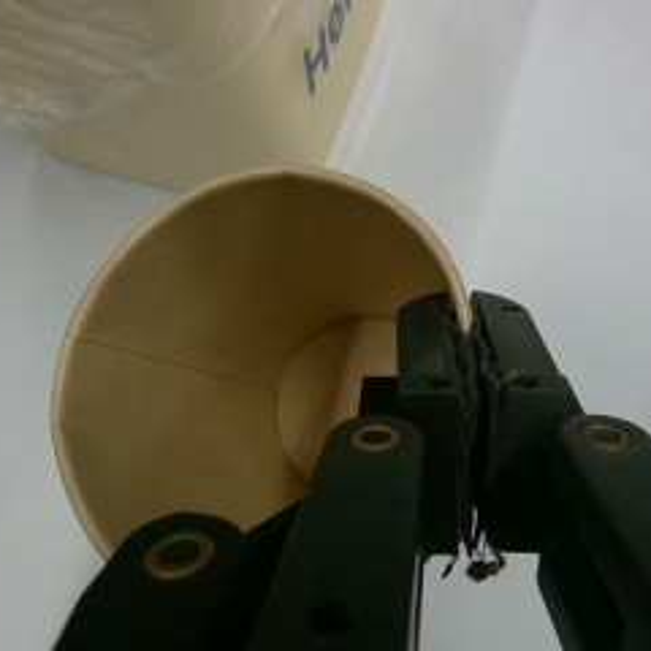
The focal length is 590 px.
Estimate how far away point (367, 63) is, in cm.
27.2
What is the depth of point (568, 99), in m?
0.259
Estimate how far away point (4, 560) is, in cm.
22.5
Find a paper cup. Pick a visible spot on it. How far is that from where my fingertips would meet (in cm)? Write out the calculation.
Where the fingertips would meet: at (451, 365), depth ≈ 11.4 cm
Paper cup: at (231, 332), depth ≈ 15.4 cm
Forward = object depth − fingertip depth = 15.4 − 11.4 = 4.0 cm
Right of the fingertips ≈ -5.4 cm
Down from the fingertips ≈ -0.6 cm
Total distance = √(forward² + right² + down²) = √(4.0² + (-5.4)² + (-0.6)²) = 6.7 cm
